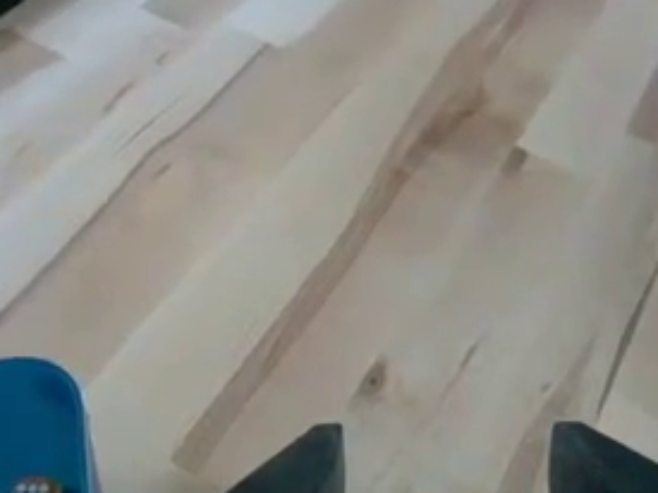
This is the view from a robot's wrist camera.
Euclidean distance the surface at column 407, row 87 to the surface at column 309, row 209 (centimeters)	10.1
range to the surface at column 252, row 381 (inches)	11.8
